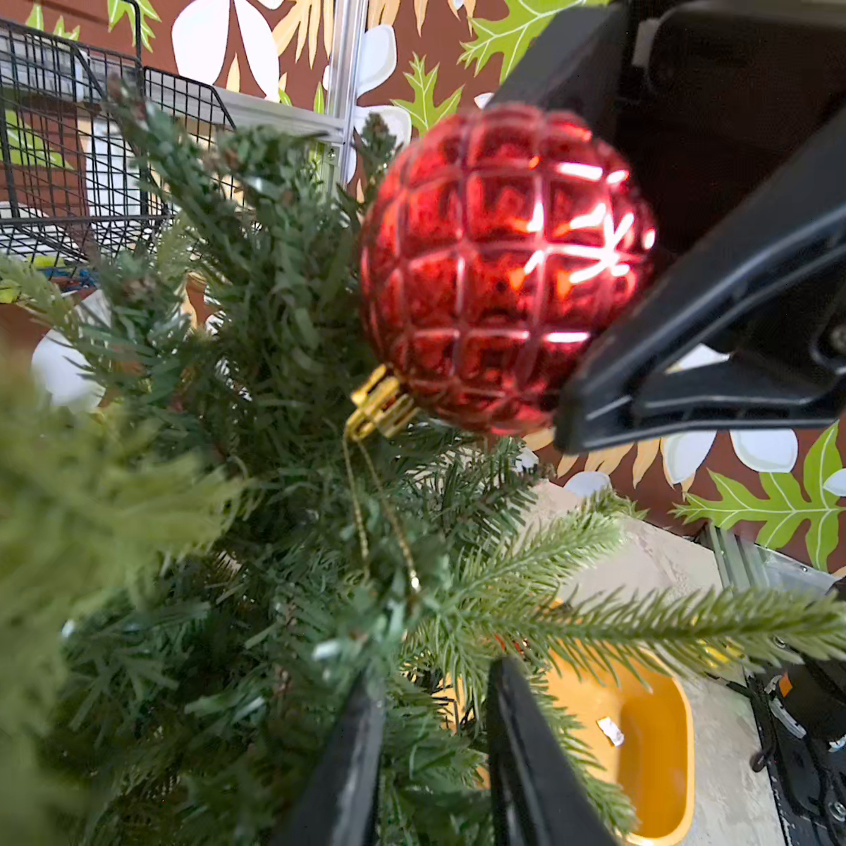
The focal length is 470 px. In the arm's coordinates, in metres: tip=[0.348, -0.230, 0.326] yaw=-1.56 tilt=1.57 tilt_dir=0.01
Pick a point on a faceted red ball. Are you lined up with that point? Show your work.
Faceted red ball: at (507, 227)
Going straight down, the gripper lands at: (404, 802)
Gap right in the picture: about -0.005 m, ignoring height (the point only appears right of the landing spot because of the viewpoint)
Gap up in the picture: about 0.009 m
Picture right, in the arm's axes = (cos(yaw), sin(yaw)) = (cos(-1.56), sin(-1.56)) = (0.011, -1.000)
Picture up, in the arm's axes = (-sin(yaw), cos(yaw)) = (1.000, 0.011)
Move = gap right * picture right + gap up * picture up = -0.005 * (0.011, -1.000) + 0.009 * (1.000, 0.011) = (0.009, 0.005) m
Target = tip + move = (0.348, -0.230) + (0.009, 0.005) = (0.357, -0.225) m
Distance to move = sqrt(0.009^2 + 0.005^2) = 0.010 m
Lined up (within 0.02 m)? 0.010 < 0.02, so yes
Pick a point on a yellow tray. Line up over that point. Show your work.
Yellow tray: at (648, 765)
Going straight down, the gripper lands at: (404, 802)
Gap right in the picture: about 0.237 m
Gap up in the picture: about 0.166 m
Picture right, in the arm's axes = (cos(yaw), sin(yaw)) = (cos(-1.56), sin(-1.56)) = (0.011, -1.000)
Picture up, in the arm's axes = (-sin(yaw), cos(yaw)) = (1.000, 0.011)
Move = gap right * picture right + gap up * picture up = 0.237 * (0.011, -1.000) + 0.166 * (1.000, 0.011) = (0.169, -0.235) m
Target = tip + move = (0.348, -0.230) + (0.169, -0.235) = (0.517, -0.465) m
Distance to move = sqrt(0.169^2 + (-0.235)^2) = 0.289 m
Lined up to begin with (within 0.02 m)? 0.289 >= 0.02, so no
